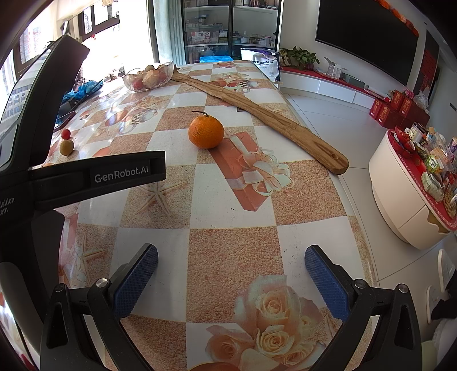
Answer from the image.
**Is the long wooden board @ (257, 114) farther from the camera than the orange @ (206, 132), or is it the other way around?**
Comparing the long wooden board @ (257, 114) with the orange @ (206, 132), the object at greater depth is the long wooden board.

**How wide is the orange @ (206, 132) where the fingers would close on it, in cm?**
The orange @ (206, 132) measures 3.6 centimetres across.

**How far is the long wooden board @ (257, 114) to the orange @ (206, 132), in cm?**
The actual distance between the long wooden board @ (257, 114) and the orange @ (206, 132) is close to 8.8 centimetres.

